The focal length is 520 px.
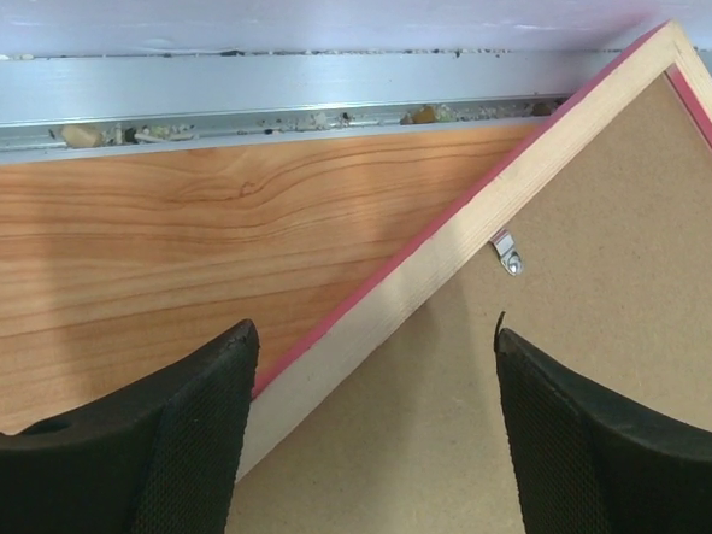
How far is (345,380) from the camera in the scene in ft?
0.52

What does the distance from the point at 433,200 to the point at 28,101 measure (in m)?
0.13

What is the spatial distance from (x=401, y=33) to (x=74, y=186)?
0.12 m

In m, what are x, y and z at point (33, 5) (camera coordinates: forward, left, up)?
(0.136, 0.082, 0.067)

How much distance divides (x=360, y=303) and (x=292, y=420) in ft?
0.13

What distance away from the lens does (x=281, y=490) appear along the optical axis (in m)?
0.15

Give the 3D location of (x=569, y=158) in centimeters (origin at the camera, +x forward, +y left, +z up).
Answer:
(19.2, -8.0, 4.1)

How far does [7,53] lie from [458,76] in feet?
0.50

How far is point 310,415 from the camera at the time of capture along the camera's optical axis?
0.506 feet

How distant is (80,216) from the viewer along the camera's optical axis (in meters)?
0.15

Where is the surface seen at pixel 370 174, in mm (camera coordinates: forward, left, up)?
(178, -5, 32)

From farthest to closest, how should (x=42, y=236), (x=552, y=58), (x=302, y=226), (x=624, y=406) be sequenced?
1. (x=552, y=58)
2. (x=302, y=226)
3. (x=42, y=236)
4. (x=624, y=406)

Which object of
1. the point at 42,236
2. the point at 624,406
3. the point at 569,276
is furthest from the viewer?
the point at 569,276

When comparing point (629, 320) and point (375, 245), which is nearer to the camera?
point (375, 245)

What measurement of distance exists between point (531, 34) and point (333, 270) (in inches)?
4.94

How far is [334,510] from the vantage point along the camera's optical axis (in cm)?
15.5

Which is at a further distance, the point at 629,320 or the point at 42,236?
the point at 629,320

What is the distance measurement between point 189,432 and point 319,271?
0.265 feet

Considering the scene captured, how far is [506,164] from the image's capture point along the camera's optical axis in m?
0.18

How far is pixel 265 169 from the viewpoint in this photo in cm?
16.7

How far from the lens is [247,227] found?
0.16 meters

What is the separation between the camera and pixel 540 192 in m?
0.19

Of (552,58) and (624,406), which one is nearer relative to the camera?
(624,406)
